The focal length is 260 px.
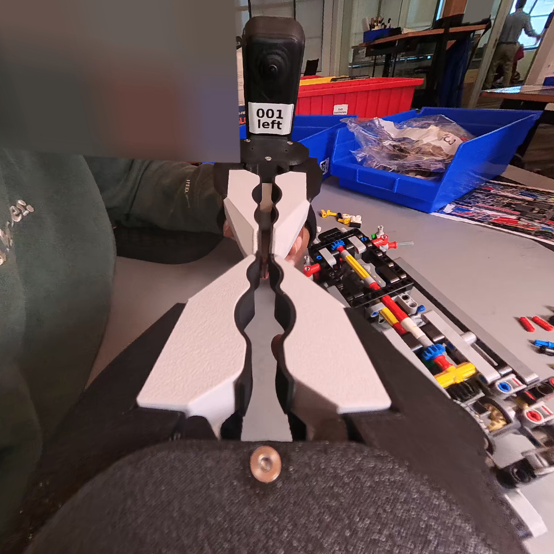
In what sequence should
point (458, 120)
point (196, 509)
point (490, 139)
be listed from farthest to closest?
point (458, 120)
point (490, 139)
point (196, 509)

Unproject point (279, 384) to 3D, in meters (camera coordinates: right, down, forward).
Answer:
(0.001, 0.031, 0.076)

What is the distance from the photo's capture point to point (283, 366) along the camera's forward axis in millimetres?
73

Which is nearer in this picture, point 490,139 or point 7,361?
point 7,361

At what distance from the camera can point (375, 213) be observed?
43.8cm

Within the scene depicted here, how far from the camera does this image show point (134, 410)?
0.061 m

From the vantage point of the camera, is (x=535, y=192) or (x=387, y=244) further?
(x=535, y=192)

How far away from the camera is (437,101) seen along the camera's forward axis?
2977 mm

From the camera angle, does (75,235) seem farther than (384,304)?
Yes

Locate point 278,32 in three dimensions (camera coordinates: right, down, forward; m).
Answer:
(0.001, -0.168, 0.183)

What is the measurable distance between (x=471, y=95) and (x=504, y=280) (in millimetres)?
6186

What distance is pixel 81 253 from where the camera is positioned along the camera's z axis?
0.837 feet

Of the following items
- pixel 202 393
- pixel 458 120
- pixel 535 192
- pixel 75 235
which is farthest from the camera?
pixel 458 120

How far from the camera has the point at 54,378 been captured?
0.652 feet

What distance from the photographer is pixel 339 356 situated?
0.076 metres

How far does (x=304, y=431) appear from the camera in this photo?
0.178 meters

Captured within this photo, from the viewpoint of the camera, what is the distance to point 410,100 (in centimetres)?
76.3

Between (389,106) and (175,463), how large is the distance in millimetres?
943

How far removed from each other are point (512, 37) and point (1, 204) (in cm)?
652.9

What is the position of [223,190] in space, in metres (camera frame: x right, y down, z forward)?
(-0.041, -0.064, 0.195)

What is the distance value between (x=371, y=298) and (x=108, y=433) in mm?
192

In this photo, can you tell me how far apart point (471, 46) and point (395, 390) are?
4125 millimetres

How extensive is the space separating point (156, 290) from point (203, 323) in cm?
25.6
